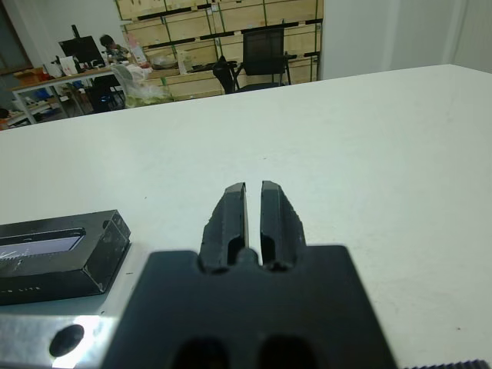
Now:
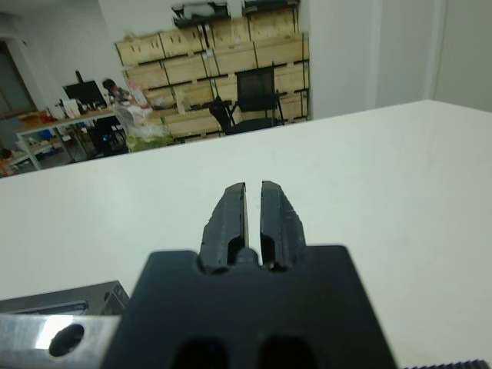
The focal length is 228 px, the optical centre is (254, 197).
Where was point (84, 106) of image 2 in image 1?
[82, 64]
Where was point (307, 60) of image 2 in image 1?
[320, 19]
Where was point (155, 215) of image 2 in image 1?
[153, 168]
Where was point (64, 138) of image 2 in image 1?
[61, 98]
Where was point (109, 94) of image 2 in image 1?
[107, 52]
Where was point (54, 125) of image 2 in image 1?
[50, 83]
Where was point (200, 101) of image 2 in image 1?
[203, 61]
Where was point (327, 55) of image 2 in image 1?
[343, 15]
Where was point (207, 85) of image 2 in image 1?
[210, 44]
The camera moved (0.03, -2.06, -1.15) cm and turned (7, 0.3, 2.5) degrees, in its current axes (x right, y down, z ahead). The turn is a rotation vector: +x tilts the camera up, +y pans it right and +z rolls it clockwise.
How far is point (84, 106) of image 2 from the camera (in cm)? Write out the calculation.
Match in image 1: (82, 64)
Lens distortion: small
With the camera's turn undone = (82, 64) rotated by (-7, -0.3, -2.5) degrees = (85, 106)
Parallax in x = 85 - 84 = 1 px, too small to triangulate
Depth ≈ 333.6 cm
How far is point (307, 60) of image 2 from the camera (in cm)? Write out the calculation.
Match in image 1: (320, 19)
Lens distortion: small
With the camera's turn undone = (320, 19) rotated by (-7, -0.3, -2.5) degrees = (307, 58)
Parallax in y = 58 - 60 = -2 px, too small to triangulate
Depth ≈ 242.7 cm
